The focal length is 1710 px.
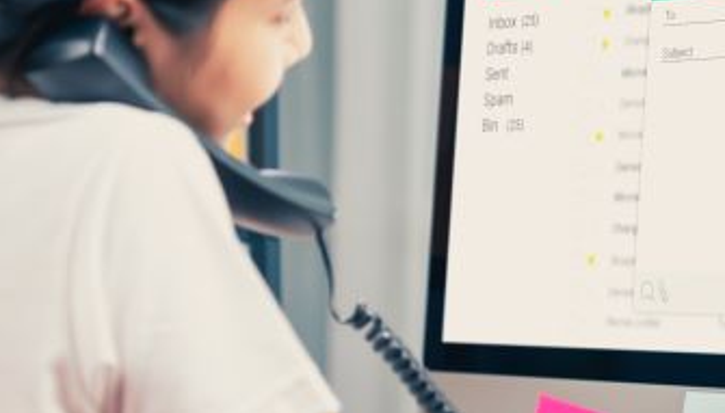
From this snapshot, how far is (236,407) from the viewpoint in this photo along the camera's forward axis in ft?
2.52

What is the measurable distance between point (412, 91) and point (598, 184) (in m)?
1.33

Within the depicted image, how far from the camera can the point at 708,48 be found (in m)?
1.11

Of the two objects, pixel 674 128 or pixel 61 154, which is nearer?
pixel 61 154

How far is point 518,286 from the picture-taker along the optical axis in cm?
119

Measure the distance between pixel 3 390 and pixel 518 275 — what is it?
19.1 inches

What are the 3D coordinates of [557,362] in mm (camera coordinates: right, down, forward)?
(133, 106, 1163)

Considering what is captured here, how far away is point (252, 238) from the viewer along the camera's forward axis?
2.31 meters

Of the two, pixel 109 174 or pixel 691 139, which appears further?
pixel 691 139

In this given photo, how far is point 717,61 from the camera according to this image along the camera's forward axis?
3.61 feet

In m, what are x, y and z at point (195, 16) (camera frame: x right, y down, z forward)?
(-0.09, -0.10, 0.93)

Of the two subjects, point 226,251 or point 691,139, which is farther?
point 691,139

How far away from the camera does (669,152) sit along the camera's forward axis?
3.67 feet

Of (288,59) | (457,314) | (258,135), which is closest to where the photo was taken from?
(288,59)

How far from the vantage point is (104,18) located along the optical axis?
911 millimetres

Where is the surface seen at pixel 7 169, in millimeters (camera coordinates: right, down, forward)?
(-169, -18, 834)

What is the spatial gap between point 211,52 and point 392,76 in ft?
5.20

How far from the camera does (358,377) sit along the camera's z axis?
102 inches

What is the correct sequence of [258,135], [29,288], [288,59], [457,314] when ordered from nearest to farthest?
[29,288] → [288,59] → [457,314] → [258,135]

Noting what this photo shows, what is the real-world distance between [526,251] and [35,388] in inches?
19.0

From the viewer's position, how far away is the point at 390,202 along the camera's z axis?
2530 mm

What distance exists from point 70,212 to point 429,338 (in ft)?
1.60

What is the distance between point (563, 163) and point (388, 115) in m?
1.37
